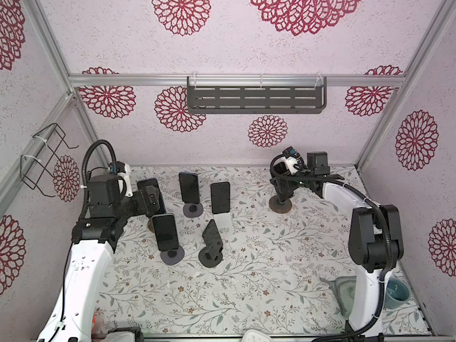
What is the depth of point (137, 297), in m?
0.868
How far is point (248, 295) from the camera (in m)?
0.870
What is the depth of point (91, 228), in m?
0.525
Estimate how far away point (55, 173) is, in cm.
90.6
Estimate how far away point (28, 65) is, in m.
0.777
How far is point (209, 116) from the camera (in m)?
1.092
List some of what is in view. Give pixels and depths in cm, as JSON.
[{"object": "black phone", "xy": [214, 242], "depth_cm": 102.6}, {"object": "black phone on white stand", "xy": [219, 189], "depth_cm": 96.0}, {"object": "black phone", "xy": [161, 205], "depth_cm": 97.7}, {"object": "black phone", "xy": [190, 185], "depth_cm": 97.9}, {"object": "grey round stand back", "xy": [192, 210], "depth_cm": 108.4}, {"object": "dark grey round stand", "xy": [209, 256], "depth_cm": 88.5}]
